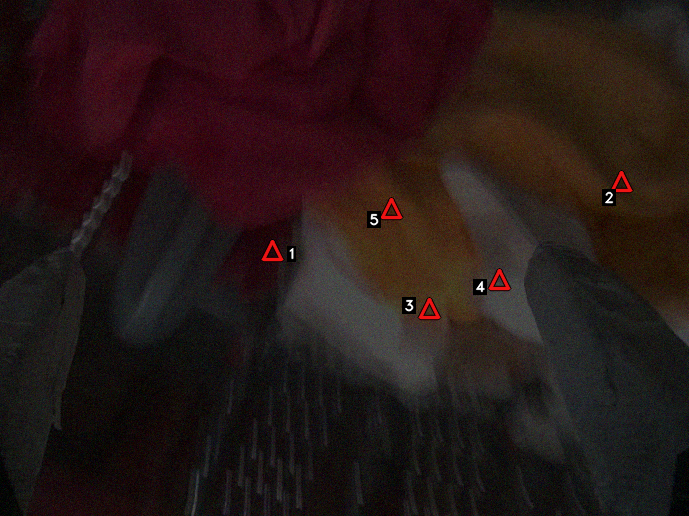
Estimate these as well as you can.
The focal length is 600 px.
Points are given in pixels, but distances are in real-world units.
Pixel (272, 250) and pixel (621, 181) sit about 0.18 m from each other.
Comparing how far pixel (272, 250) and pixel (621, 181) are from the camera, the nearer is pixel (621, 181).
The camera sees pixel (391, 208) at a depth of 0.33 m.
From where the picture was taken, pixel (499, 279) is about 0.32 m away.
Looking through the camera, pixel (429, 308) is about 0.34 m away.
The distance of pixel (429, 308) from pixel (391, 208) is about 0.06 m.
